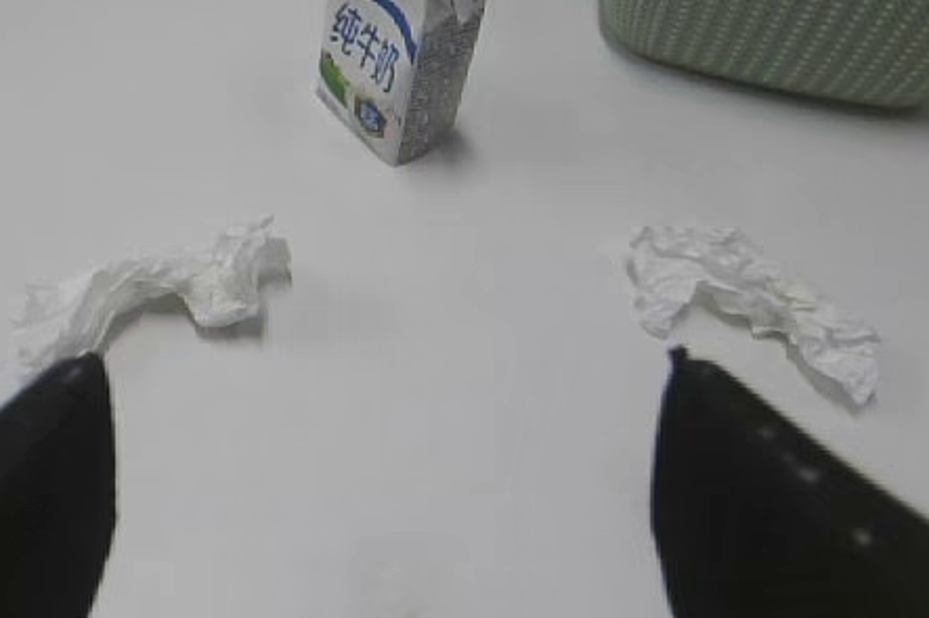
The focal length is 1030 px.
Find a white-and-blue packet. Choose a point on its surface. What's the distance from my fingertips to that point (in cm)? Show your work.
Where the fingertips would meet: pixel (380, 429), depth ≈ 12.0 cm
White-and-blue packet: pixel (403, 32), depth ≈ 42.7 cm
Ahead = object depth - fingertip depth = 42.7 - 12.0 = 30.7 cm
Right of the fingertips ≈ 1.5 cm
Down from the fingertips ≈ -8.4 cm
Distance = √(ahead² + right² + down²) = √(30.7² + 1.5² + (-8.4)²) = 31.9 cm
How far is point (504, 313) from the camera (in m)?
0.421
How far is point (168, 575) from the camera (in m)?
0.336
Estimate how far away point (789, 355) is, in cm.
42.0
